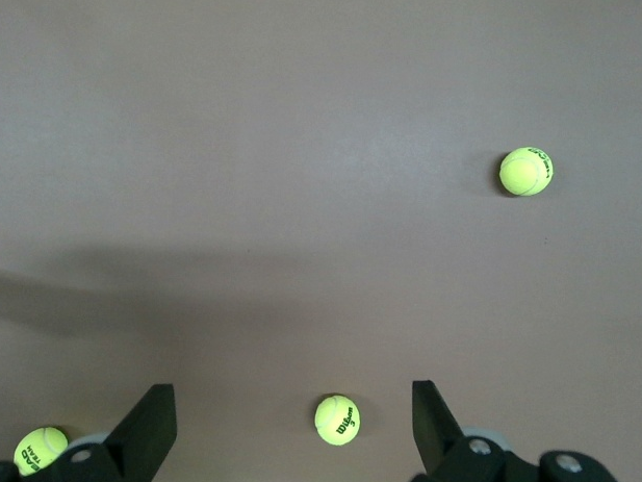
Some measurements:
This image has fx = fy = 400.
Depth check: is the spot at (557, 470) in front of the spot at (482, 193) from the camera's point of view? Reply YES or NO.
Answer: YES
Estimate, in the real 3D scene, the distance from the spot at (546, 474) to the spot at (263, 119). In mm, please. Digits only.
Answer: 565
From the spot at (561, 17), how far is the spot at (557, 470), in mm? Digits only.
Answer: 662
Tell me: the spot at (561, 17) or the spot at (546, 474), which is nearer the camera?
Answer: spot at (546, 474)
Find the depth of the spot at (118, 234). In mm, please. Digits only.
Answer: 617
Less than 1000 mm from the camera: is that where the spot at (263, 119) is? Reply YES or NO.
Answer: YES
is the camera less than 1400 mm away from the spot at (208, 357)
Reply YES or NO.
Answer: YES
